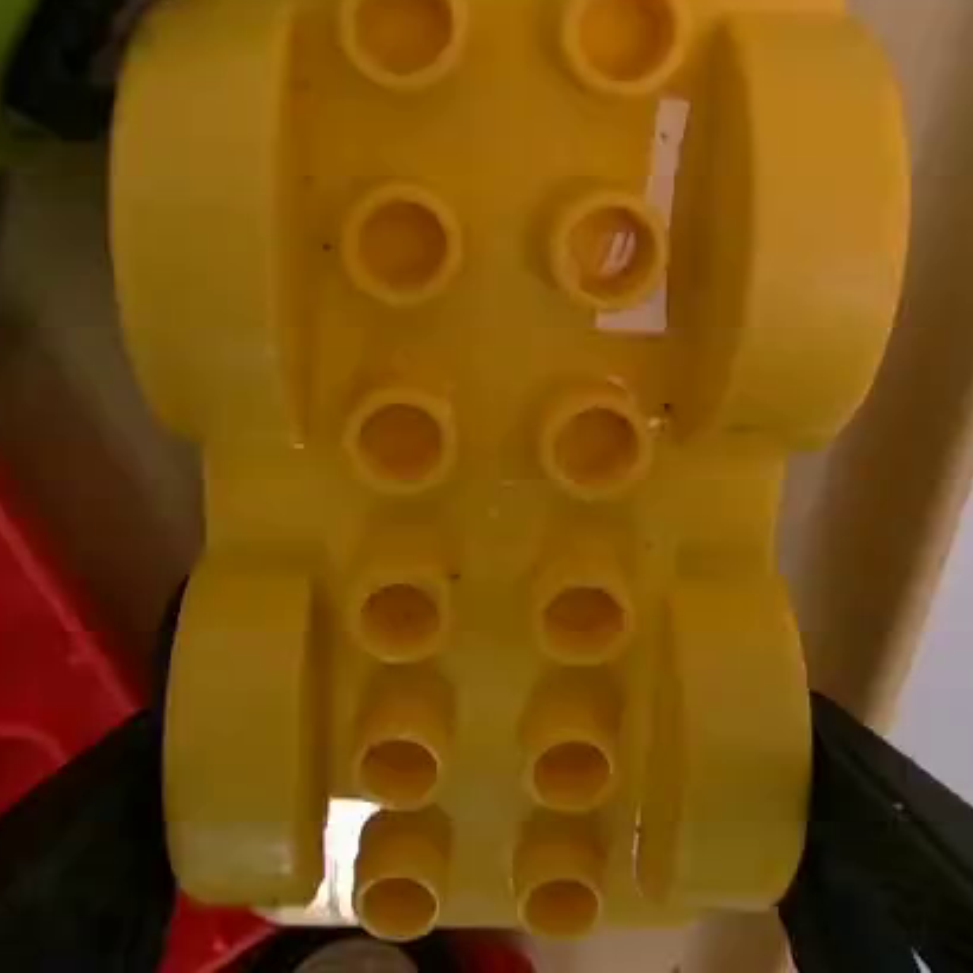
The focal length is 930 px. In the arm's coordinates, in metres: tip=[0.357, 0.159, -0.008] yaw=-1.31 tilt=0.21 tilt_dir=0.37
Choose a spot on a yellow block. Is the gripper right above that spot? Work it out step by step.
Yellow block: at (490, 603)
Going straight down, the gripper lands at: (480, 748)
Offset right in the picture ≈ 0.001 m
Offset up in the picture ≈ 0.019 m
Picture right, in the arm's axes = (cos(yaw), sin(yaw)) = (cos(-1.31), sin(-1.31)) = (0.258, -0.966)
Picture up, in the arm's axes = (-sin(yaw), cos(yaw)) = (0.966, 0.258)
Move = offset right · picture right + offset up · picture up = 0.001 · (0.258, -0.966) + 0.019 · (0.966, 0.258) = (0.019, 0.004) m
New position = tip + move = (0.357, 0.159) + (0.019, 0.004) = (0.376, 0.163) m
Length of the move = √(0.019² + 0.004²) = 0.019 m
Lined up (within 0.02 m)? 0.019 < 0.02, so yes
